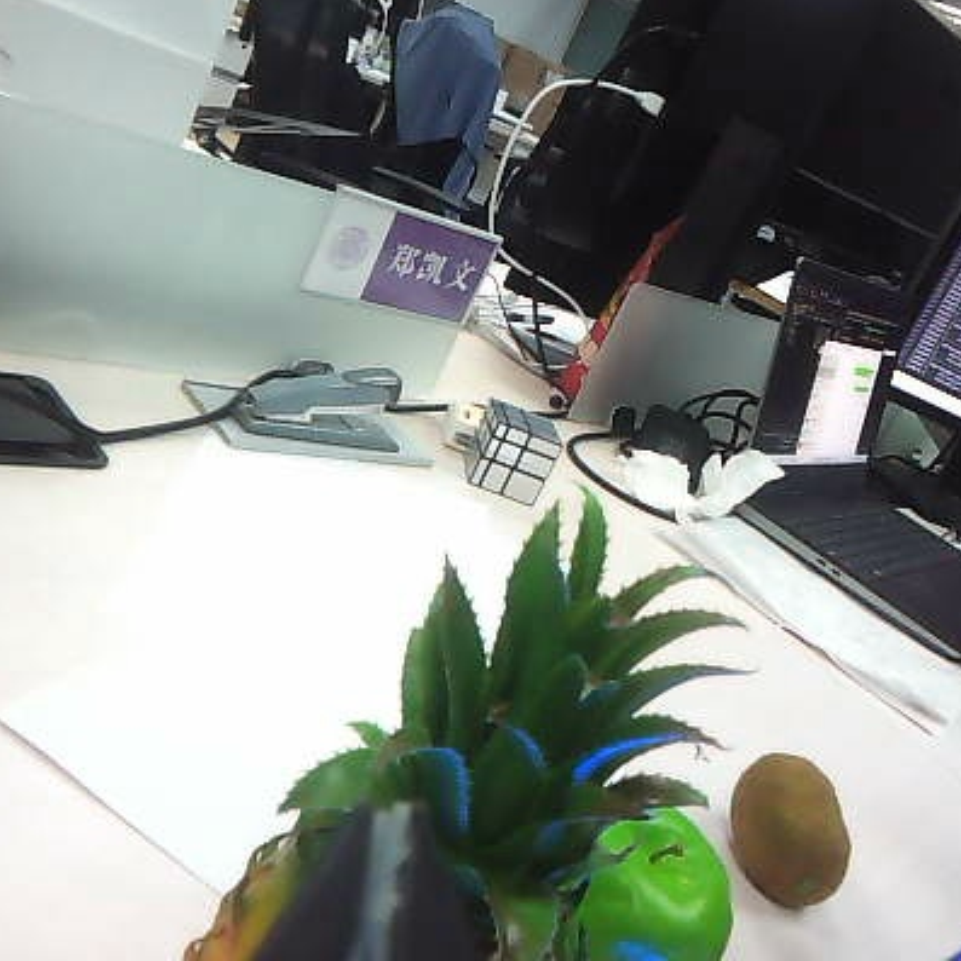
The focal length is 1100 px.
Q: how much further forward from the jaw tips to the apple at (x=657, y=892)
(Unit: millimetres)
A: about 199 mm
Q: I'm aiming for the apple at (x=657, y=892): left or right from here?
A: right
